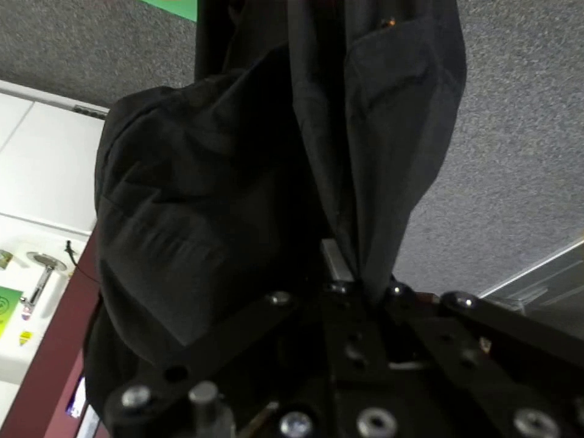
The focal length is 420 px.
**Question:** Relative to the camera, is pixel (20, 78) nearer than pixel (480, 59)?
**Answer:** No.

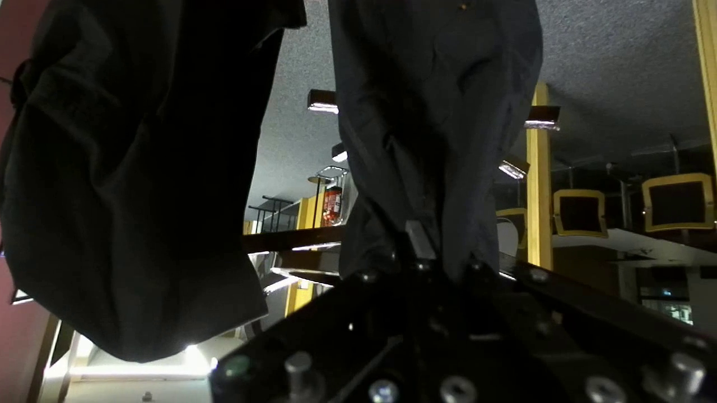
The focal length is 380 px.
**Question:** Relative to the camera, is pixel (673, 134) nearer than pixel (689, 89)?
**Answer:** No.

